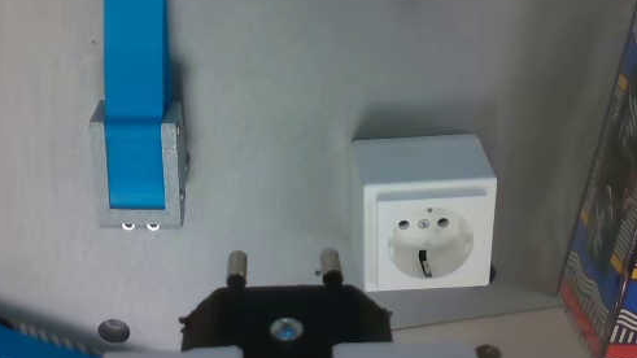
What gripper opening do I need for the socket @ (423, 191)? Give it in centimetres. Probably around 6.6 centimetres.
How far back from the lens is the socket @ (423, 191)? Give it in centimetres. Estimated at 36.2 centimetres.
